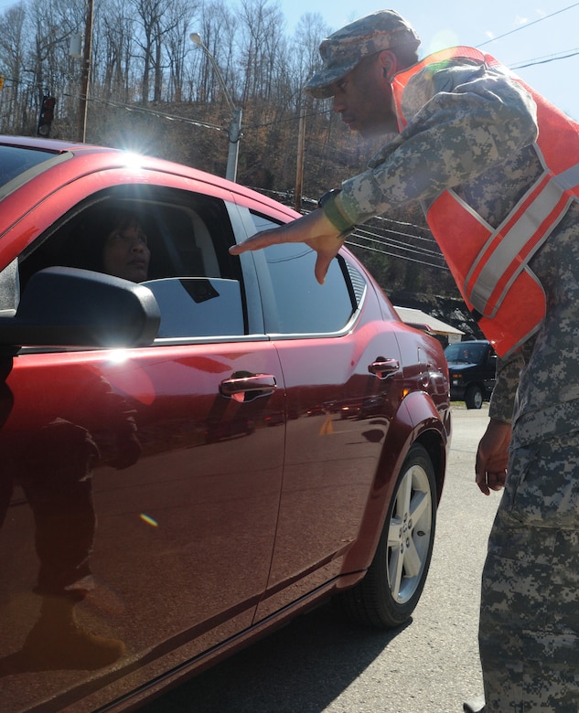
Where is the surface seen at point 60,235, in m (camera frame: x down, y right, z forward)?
(-0.32, -0.61, 2.12)

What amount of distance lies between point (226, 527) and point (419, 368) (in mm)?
1700

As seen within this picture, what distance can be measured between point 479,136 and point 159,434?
1.00 metres

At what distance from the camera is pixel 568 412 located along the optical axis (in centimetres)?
168

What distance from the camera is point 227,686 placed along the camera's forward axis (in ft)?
9.45

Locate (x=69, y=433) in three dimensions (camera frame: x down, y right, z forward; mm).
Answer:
(165, -468, 1688)

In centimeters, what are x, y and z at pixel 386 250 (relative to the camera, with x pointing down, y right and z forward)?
(-794, 722, 5900)

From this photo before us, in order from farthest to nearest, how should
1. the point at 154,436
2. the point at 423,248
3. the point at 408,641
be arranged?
the point at 423,248 → the point at 408,641 → the point at 154,436

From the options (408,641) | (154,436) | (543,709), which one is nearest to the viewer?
(543,709)

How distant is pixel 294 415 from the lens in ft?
8.27

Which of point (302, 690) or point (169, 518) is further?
point (302, 690)

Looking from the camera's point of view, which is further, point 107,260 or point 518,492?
point 107,260

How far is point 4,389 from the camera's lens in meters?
1.59

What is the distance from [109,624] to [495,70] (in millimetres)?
1499

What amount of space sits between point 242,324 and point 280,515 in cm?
62

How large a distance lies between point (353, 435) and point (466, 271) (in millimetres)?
1169

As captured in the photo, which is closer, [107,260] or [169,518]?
[169,518]

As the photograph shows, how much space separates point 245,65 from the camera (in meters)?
67.5

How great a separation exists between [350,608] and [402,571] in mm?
307

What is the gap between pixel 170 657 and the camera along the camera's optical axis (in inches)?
82.0

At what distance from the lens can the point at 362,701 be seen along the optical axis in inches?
113

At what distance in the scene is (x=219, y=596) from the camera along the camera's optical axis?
2219mm

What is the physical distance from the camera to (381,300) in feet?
12.2
